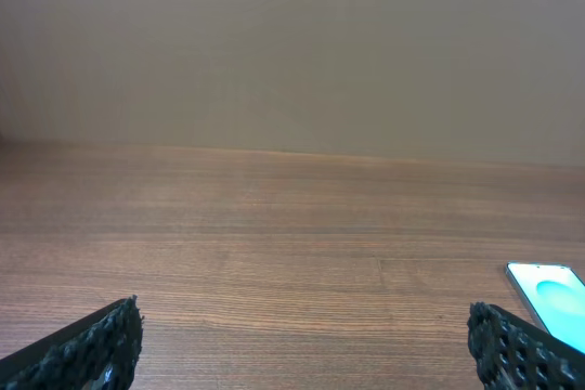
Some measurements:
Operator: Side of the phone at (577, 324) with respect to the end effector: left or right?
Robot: Right, judging by the image.
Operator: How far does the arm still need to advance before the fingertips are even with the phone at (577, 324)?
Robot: 160 millimetres along the approach axis.
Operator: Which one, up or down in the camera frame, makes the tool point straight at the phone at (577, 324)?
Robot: The gripper should go down.
